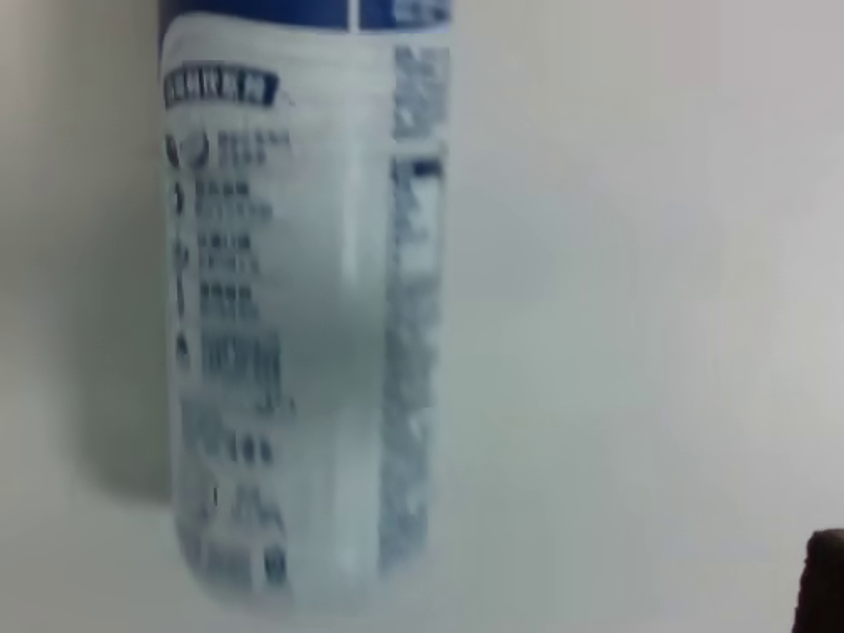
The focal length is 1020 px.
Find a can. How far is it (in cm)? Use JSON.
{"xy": [303, 87], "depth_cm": 15.1}
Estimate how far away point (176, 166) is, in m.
0.16
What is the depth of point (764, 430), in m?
0.23
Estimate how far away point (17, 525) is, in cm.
21.8
